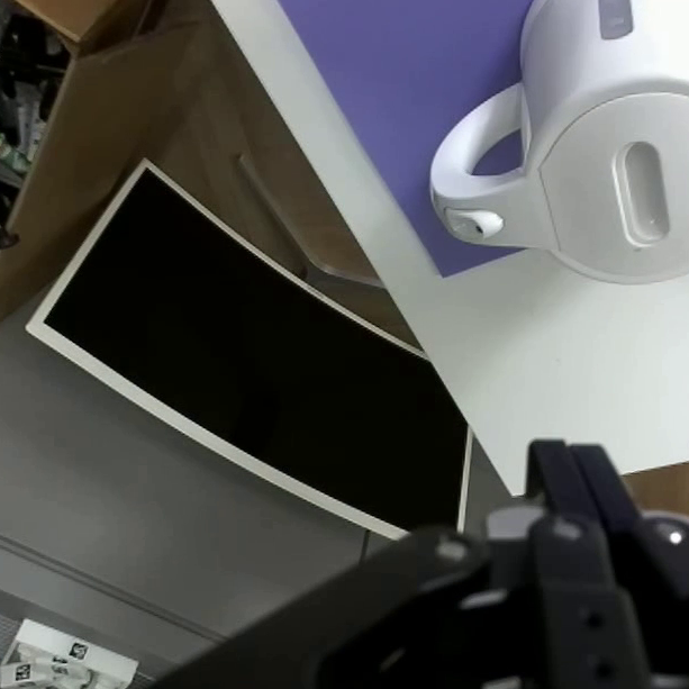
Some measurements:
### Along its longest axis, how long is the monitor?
72.0 cm

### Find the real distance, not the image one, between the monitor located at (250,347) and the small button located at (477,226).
91.2 cm

